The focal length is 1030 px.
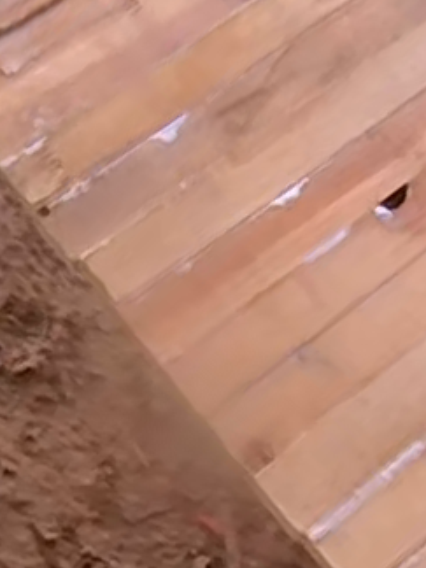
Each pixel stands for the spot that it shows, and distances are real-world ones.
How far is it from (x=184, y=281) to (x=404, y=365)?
4.23 inches

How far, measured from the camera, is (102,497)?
126.9cm

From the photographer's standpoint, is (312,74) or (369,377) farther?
(312,74)

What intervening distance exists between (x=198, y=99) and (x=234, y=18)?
0.056 m

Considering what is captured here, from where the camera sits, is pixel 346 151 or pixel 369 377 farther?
pixel 346 151

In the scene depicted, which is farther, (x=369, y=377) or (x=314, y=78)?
(x=314, y=78)

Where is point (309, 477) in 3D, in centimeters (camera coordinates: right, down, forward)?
(4.2, 8.5, 45.9)

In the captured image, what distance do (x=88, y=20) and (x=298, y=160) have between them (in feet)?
0.460

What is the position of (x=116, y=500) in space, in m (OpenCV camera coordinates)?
(-0.119, 0.265, 1.270)

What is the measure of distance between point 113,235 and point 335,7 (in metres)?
0.185

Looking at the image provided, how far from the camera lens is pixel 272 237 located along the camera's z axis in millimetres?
502

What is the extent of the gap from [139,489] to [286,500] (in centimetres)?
84.4

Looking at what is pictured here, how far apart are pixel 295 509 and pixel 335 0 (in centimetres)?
27.7

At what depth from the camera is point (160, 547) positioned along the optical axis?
4.118 feet

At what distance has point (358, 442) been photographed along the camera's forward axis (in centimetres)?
46.7

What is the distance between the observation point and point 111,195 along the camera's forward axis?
505 millimetres

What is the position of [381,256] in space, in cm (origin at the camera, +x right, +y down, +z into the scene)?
(8.0, -1.3, 50.1)

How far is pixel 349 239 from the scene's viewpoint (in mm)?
503

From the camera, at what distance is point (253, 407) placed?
468 millimetres

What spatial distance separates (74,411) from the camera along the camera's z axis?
51.44 inches

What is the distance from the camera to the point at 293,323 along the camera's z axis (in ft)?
1.577
